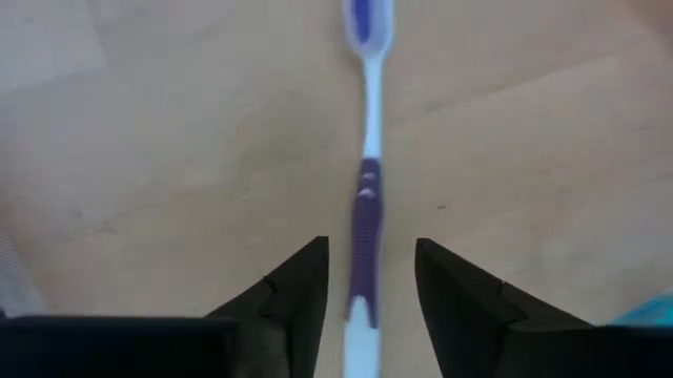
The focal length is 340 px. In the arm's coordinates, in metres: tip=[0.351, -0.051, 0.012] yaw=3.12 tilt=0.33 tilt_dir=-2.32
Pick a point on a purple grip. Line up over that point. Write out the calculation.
Purple grip: pixel (365, 200)
Spot straight below the gripper: (354, 237)
Gap right in the image: about 0.005 m
Gap up in the image: about 0.014 m
Image right, in the arm's axes = (cos(yaw), sin(yaw)) = (cos(3.12), sin(3.12)) = (-1.000, 0.022)
Image up, in the arm's axes = (-sin(yaw), cos(yaw)) = (-0.022, -1.000)
Move = gap right * image right + gap up * image up = 0.005 * (-1.000, 0.022) + 0.014 * (-0.022, -1.000) = (-0.005, -0.014) m
Target = tip + move = (0.351, -0.051) + (-0.005, -0.014) = (0.346, -0.065) m
Distance to move = sqrt((-0.005)^2 + (-0.014)^2) = 0.015 m
Lined up before the move (within 0.02 m)? 0.015 < 0.02, so yes
